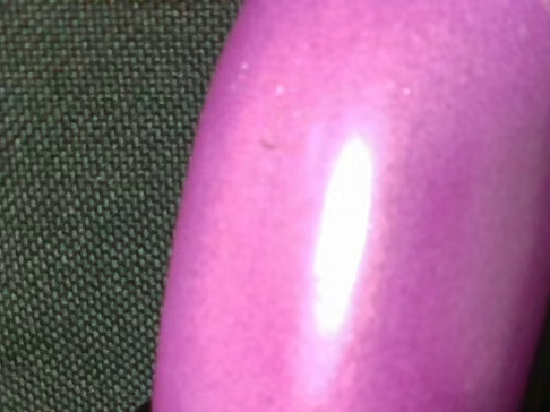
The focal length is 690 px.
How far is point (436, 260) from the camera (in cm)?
7.2
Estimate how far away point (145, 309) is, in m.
0.14
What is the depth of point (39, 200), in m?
0.14
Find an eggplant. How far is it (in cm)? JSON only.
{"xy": [379, 192], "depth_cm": 7.1}
